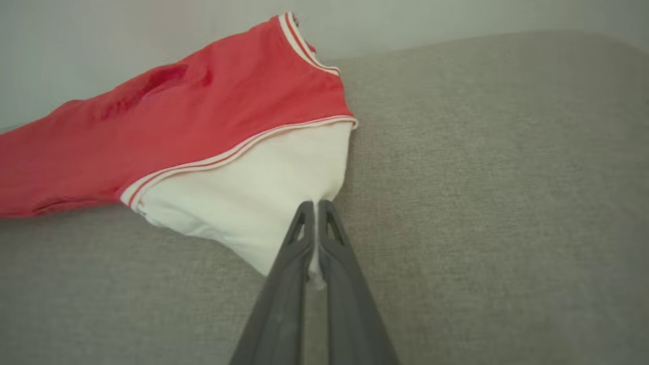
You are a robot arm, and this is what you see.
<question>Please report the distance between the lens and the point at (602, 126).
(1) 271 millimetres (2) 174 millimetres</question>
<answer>(2) 174 millimetres</answer>
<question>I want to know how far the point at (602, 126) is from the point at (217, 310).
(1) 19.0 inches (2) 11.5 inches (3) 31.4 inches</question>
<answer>(2) 11.5 inches</answer>
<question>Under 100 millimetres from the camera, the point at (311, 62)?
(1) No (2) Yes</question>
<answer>(1) No</answer>
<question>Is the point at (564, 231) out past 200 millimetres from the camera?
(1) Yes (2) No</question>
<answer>(2) No</answer>
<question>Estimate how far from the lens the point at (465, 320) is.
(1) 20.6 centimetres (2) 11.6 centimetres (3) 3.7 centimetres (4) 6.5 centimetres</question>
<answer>(2) 11.6 centimetres</answer>
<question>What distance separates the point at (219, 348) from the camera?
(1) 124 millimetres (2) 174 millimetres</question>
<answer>(1) 124 millimetres</answer>
